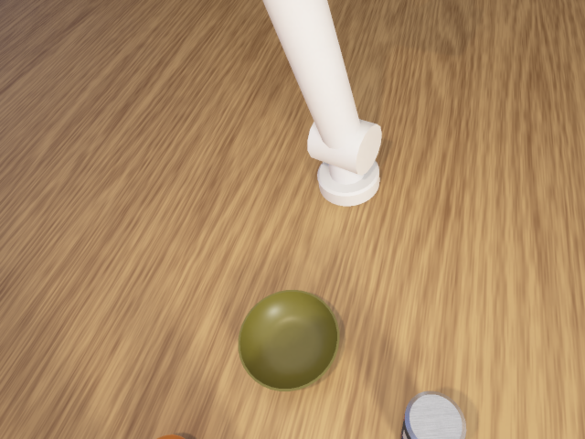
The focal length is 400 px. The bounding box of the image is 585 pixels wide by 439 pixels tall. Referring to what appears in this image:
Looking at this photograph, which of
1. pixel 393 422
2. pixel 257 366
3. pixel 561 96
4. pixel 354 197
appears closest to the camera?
pixel 393 422

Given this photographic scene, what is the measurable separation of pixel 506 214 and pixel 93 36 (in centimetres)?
134.6

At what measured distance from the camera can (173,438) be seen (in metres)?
0.468

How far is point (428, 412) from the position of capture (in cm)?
36.1

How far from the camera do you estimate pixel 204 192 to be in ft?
2.540

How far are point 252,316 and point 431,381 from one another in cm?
25.0

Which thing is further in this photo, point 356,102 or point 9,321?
point 356,102

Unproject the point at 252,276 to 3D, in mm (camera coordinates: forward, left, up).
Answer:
(639, 64, -92)

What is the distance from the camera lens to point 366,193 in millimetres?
666

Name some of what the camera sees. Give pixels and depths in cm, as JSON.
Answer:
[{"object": "bowl", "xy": [288, 340], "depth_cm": 56.0}]

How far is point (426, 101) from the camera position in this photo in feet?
2.665

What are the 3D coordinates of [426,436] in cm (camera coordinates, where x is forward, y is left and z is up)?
(35.0, -11.9, -19.2)

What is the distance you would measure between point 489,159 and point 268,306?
0.460 metres

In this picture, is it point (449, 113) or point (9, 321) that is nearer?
point (9, 321)

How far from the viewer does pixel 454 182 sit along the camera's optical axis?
2.218 ft

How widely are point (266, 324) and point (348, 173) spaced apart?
0.274 m

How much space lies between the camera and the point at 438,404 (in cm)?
36.3

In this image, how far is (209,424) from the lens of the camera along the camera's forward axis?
51.7 cm
